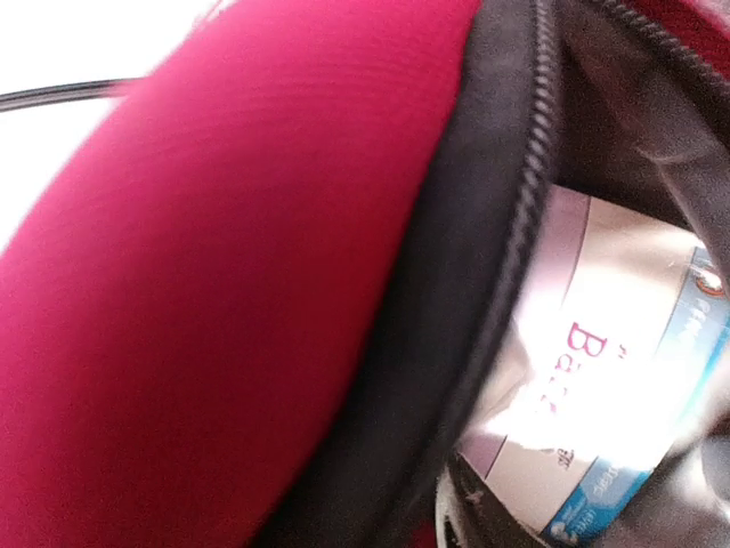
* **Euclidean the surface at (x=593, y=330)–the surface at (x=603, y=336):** 0.5 cm
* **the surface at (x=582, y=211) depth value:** 12.1 cm
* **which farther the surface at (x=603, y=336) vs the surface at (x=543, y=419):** the surface at (x=543, y=419)
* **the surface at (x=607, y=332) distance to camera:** 11.9 cm
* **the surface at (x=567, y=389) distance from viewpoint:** 13.2 cm
